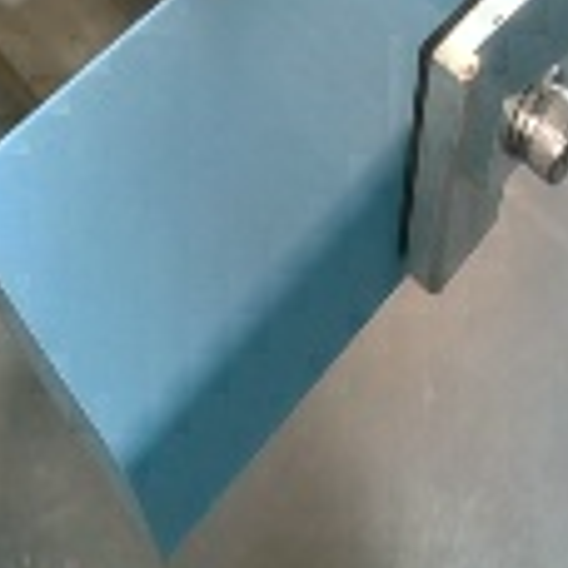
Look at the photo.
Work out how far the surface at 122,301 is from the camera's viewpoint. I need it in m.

0.111

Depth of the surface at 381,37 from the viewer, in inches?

5.1

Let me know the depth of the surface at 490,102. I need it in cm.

10.7

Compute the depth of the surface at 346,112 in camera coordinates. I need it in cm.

12.3

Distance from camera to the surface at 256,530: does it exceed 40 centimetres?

no

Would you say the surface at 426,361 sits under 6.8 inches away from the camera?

no

